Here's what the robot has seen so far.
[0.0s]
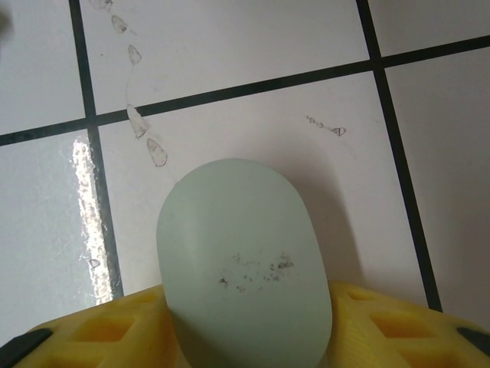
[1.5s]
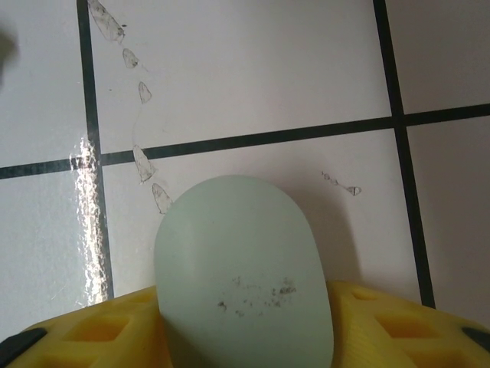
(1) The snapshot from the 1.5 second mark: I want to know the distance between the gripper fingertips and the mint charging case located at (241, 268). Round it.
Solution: 0.03 metres
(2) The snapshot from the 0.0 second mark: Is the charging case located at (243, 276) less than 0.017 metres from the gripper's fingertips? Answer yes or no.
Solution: no
